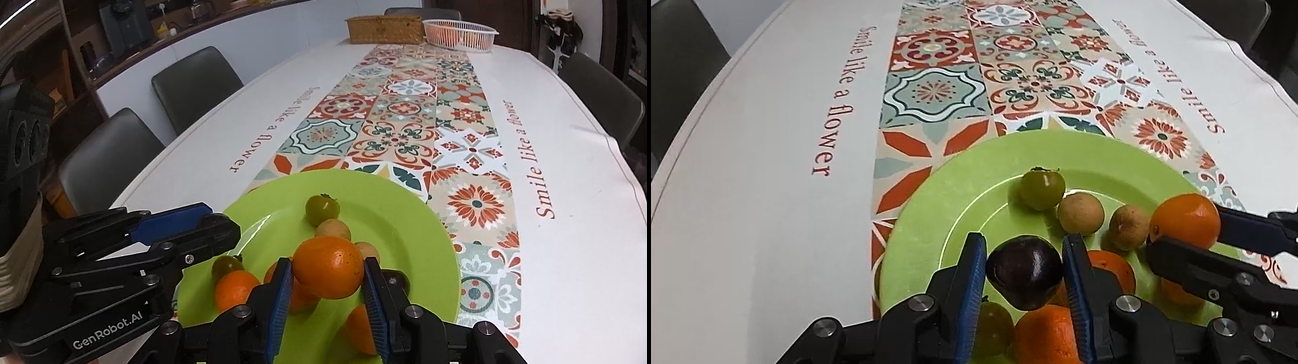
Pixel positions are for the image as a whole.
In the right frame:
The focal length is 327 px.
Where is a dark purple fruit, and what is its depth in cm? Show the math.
Position in the image: (1026, 272)
Endpoints: (1000, 243), (1051, 296)
Span in the image = √((1051 − 1000)² + (296 − 243)²) = 74 px
Actual span ≈ 2.7 cm
Depth = focal length × actual span ÷ span in the image = 327 × 2.7 ÷ 74 = 11.9 cm
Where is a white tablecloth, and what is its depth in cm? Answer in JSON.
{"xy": [763, 144], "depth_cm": 23.5}
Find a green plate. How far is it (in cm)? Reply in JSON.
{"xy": [932, 224], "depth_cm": 18.4}
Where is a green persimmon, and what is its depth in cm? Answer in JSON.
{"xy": [1041, 189], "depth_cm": 19.9}
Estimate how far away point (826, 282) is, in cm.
16.5
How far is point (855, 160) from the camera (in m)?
0.23
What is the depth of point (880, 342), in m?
0.06
